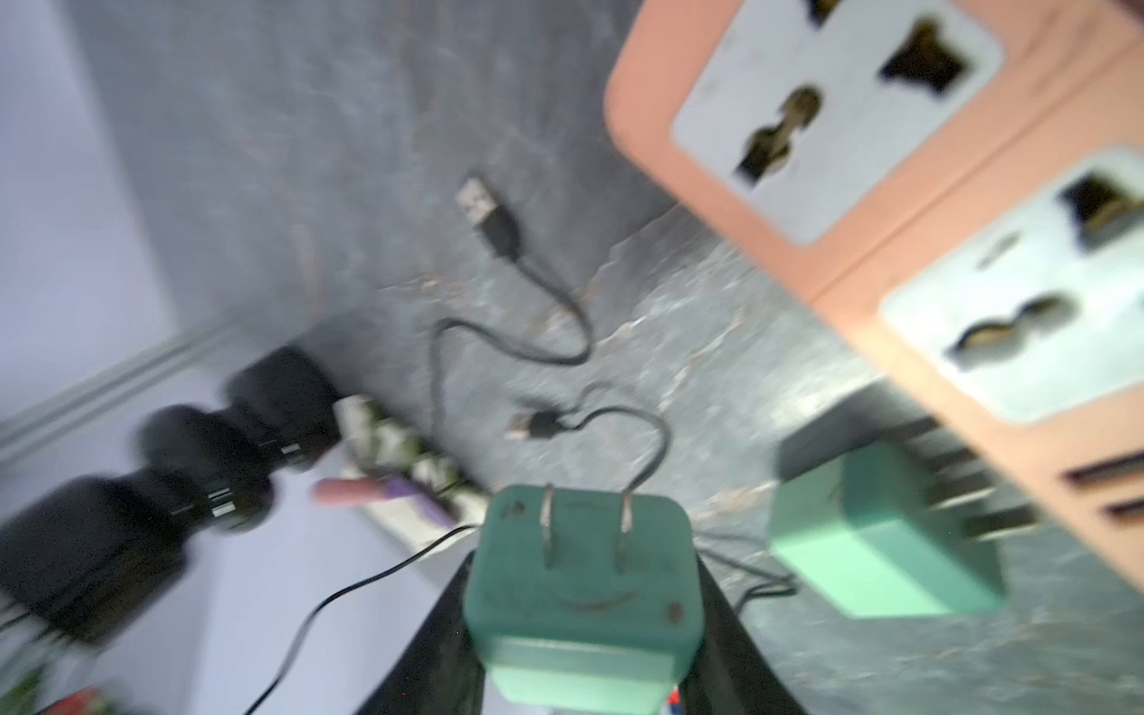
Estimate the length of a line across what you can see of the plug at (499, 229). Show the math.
Real span ~ 3.2 cm
Edges: (462, 183), (520, 255)
Apparent span = sqrt((520 - 462)**2 + (255 - 183)**2) = 92 px
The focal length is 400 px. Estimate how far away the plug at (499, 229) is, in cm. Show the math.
Distance = focal length * real span / apparent span = 400 * 3.2 / 92 = 13.9 cm
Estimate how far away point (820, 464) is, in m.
0.139
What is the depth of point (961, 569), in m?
0.103
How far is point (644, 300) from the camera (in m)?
0.138
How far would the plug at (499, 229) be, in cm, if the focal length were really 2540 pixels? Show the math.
Distance = focal length * real span / apparent span = 2540 * 3.2 / 92 = 88.3 cm
